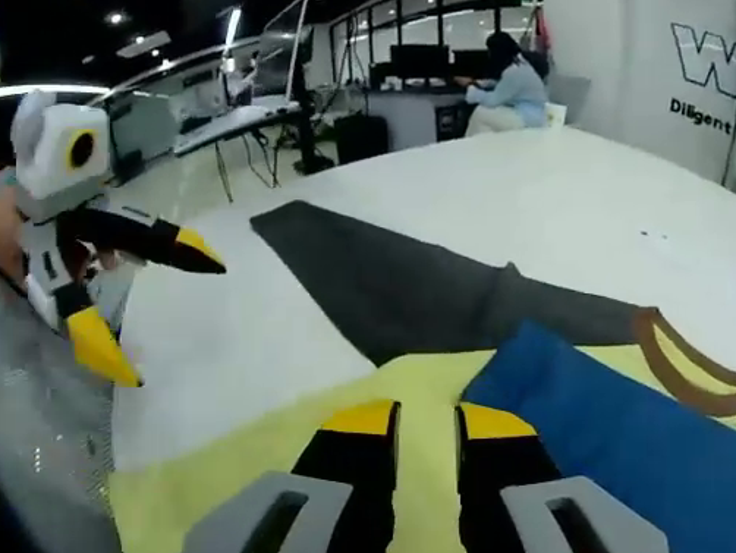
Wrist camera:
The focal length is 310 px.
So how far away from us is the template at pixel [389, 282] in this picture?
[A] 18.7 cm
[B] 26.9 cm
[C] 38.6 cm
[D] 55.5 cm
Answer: [B] 26.9 cm
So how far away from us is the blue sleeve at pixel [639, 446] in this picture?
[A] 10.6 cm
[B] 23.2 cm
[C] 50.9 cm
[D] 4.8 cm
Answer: [A] 10.6 cm
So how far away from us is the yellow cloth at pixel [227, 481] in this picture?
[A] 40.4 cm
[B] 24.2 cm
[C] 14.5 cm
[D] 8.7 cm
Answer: [C] 14.5 cm
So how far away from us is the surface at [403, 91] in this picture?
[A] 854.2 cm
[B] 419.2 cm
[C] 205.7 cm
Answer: [C] 205.7 cm
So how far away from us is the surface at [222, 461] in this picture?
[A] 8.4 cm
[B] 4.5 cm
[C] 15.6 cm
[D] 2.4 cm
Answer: [C] 15.6 cm
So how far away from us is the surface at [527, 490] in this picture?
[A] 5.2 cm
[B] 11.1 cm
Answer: [A] 5.2 cm
